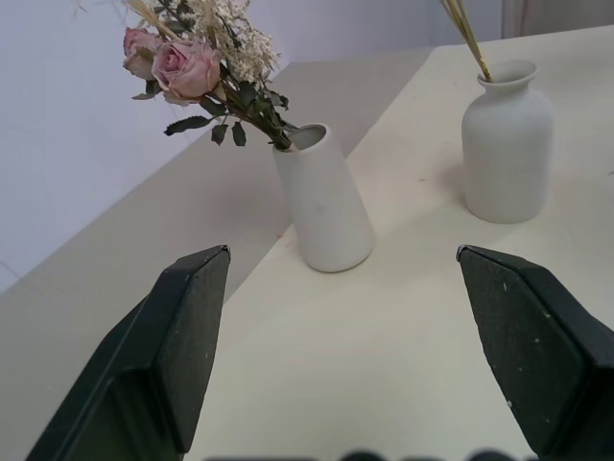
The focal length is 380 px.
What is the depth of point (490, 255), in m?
0.089
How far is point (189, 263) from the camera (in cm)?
8.3
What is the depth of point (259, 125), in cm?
30.1
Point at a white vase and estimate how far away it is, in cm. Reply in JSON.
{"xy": [508, 120], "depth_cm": 30.8}
